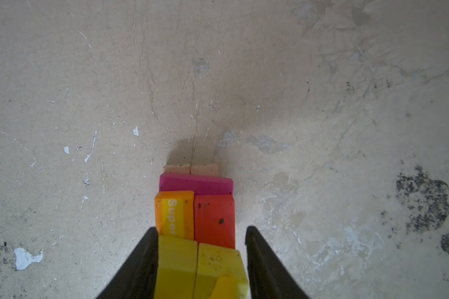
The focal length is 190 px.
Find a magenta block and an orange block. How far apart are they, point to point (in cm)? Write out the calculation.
Magenta block: pixel (204, 185), depth ≈ 14.9 cm
Orange block: pixel (174, 203), depth ≈ 13.6 cm
Gap across the image ≈ 2.4 cm
Depth gap = 14.9 - 13.6 = 1.3 cm
Straight-line distance = √(gap across the image² + depth gap²) = √(2.4² + 1.3²) = 2.7 cm
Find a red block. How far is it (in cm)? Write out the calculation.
Position in the image: (213, 207)
Edge pixels: (194, 222), (234, 221)
Apparent span = √((234 - 194)² + (222 - 221)²) = 40 px
True span ≈ 2.9 cm
Distance = focal length · true span / apparent span = 190 · 2.9 / 40 = 13.8 cm
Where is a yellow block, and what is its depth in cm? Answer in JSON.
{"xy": [178, 251], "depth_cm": 12.0}
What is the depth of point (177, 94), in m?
0.18
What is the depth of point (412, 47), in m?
0.17
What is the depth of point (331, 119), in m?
0.17
